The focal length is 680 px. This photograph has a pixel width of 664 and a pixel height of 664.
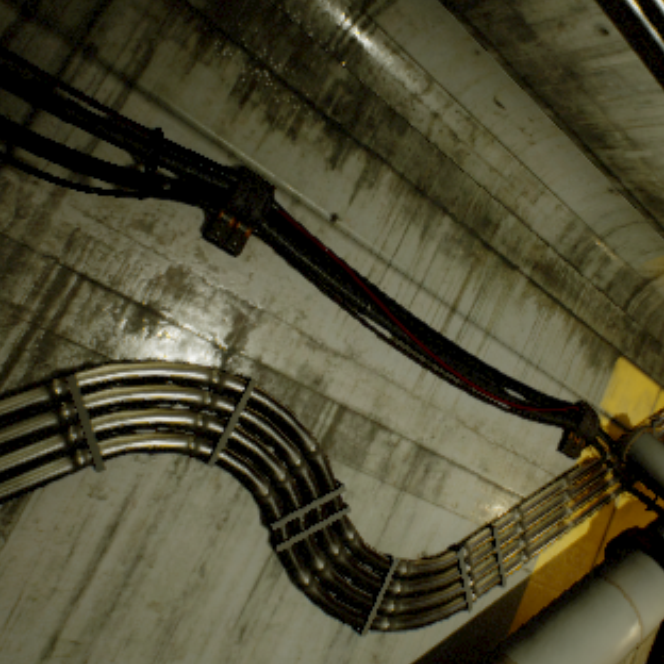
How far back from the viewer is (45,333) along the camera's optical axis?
300 cm

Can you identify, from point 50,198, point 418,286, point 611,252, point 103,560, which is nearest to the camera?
point 50,198

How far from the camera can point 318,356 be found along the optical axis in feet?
12.1

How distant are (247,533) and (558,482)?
234 centimetres

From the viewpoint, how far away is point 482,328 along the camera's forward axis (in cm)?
428

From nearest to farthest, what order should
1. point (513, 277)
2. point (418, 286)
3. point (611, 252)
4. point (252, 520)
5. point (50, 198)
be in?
point (50, 198), point (252, 520), point (418, 286), point (513, 277), point (611, 252)

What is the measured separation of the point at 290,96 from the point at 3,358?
178 centimetres

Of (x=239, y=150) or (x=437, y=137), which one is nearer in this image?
(x=239, y=150)

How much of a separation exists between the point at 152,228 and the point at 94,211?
256mm

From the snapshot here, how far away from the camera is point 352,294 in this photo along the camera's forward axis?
365 cm

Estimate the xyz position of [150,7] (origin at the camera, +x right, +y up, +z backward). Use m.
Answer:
(-0.80, 1.45, -2.98)

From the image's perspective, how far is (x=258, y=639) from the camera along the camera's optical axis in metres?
3.78

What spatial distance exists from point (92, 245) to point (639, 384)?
417 centimetres

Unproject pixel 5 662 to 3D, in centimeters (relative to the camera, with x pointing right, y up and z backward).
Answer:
(-139, -140, -314)

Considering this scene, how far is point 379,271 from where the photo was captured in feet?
12.5

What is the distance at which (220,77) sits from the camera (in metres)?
3.19

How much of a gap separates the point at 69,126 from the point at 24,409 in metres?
1.19

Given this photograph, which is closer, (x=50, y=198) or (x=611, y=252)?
(x=50, y=198)

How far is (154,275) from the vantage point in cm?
319

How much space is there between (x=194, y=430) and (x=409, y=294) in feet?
4.71

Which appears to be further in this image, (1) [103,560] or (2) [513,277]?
(2) [513,277]

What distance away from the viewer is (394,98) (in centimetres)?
368

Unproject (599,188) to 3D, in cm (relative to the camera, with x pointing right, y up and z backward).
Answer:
(172, 93, -421)
